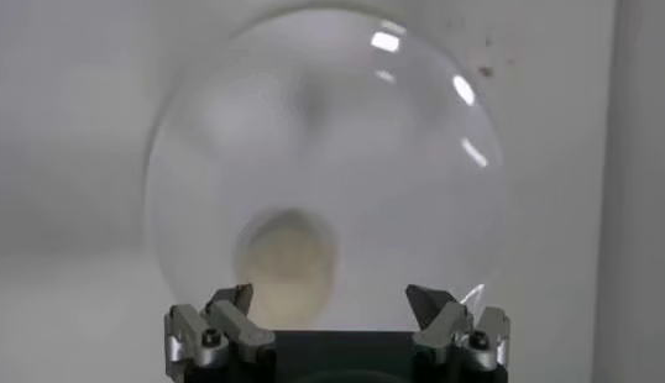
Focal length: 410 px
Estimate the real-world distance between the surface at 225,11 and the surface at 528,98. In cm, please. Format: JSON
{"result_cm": 31.0}
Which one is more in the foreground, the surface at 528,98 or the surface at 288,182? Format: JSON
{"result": "surface at 288,182"}
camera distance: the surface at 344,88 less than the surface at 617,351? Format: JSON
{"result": true}
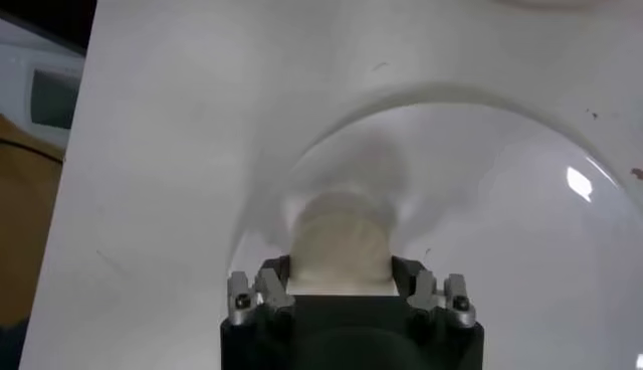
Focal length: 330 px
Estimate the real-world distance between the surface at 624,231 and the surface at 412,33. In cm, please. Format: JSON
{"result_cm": 21.6}
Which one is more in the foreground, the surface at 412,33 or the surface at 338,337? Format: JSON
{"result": "surface at 338,337"}
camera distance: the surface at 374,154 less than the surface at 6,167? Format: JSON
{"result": true}
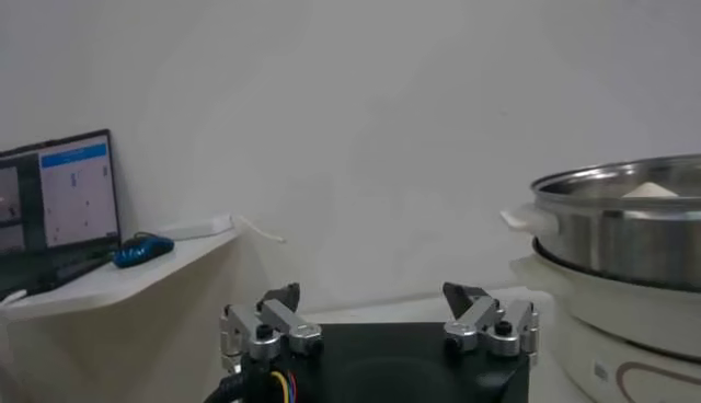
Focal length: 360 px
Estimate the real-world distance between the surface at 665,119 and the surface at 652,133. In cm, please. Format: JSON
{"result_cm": 2.8}
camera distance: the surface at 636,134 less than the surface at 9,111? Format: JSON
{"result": true}
